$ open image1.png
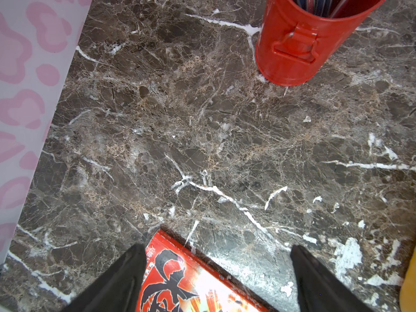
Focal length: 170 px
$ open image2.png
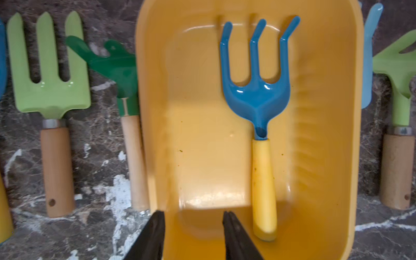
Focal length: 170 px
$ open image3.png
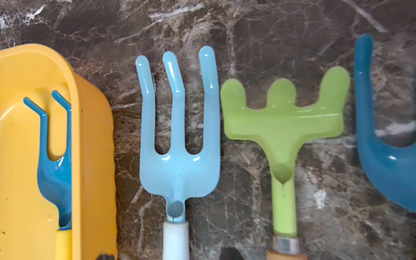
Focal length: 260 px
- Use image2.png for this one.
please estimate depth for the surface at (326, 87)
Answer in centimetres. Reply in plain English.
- The surface at (326, 87) has a depth from the camera of 15.7 centimeters.
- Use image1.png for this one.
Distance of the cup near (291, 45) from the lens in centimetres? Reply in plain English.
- The distance between the camera and the cup near (291, 45) comes out to 15.6 centimeters.
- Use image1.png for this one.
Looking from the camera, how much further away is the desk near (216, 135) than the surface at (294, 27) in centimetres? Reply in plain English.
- The depth offset of the desk near (216, 135) relative to the surface at (294, 27) is 10.6 centimeters.
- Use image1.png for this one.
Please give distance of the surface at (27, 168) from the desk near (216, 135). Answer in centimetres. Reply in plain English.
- Straight-line distance, the surface at (27, 168) to the desk near (216, 135): 33.9 centimeters.
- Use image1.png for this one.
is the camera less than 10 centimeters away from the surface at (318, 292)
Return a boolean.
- true
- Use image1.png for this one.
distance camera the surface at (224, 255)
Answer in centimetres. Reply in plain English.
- The distance between the camera and the surface at (224, 255) comes out to 24.0 centimeters.
